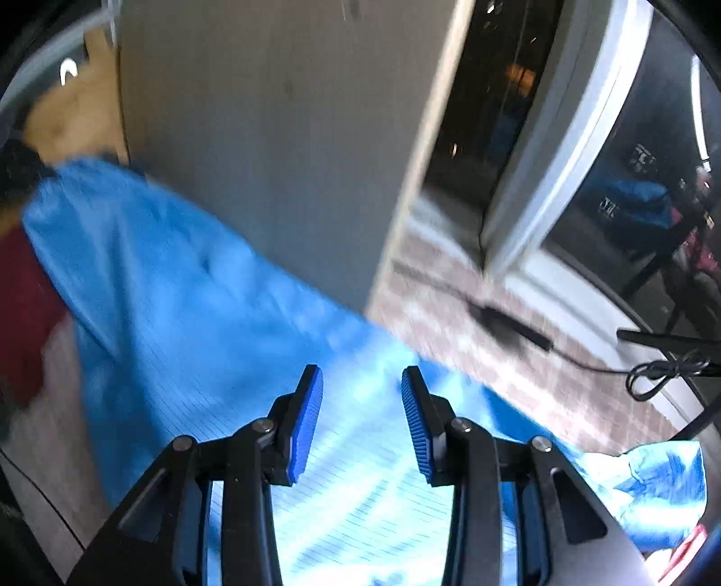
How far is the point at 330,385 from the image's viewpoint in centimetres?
18.2

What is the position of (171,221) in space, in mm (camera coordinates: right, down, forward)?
(-204, -87, 238)

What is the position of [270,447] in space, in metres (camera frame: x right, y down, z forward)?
(-0.027, 0.044, 0.072)

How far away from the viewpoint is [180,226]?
9.35 inches

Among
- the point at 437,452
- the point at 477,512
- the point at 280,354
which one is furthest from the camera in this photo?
the point at 280,354

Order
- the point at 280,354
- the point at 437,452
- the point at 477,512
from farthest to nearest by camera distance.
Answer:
1. the point at 280,354
2. the point at 437,452
3. the point at 477,512

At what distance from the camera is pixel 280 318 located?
0.684 ft

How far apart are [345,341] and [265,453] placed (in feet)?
0.442

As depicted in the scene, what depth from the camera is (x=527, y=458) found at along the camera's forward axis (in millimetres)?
62

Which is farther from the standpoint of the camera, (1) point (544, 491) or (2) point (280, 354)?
(2) point (280, 354)

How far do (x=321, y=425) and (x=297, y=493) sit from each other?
0.165ft

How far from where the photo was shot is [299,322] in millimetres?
208

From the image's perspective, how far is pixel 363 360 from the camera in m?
0.196

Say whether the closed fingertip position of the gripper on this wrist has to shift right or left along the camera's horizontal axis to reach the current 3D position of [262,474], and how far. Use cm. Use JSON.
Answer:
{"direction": "left", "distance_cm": 2.7}

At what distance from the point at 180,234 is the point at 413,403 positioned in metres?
0.270

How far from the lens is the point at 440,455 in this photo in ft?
0.230

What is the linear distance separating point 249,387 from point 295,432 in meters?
0.109

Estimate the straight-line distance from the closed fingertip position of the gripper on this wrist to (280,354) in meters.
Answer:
0.084

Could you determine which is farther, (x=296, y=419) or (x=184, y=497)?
(x=296, y=419)

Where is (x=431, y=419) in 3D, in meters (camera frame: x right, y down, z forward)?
(0.023, 0.038, 0.082)

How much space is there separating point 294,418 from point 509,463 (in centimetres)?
6.9

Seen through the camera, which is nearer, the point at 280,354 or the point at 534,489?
the point at 534,489

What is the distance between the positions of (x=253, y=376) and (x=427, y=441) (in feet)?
0.450

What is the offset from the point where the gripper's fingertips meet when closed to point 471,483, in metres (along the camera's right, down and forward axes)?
(0.025, 0.007, -0.077)

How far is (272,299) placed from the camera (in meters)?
0.216

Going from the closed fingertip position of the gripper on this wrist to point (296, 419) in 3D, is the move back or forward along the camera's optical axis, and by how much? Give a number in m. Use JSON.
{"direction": "back", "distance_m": 0.048}

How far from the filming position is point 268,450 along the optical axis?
0.070 metres
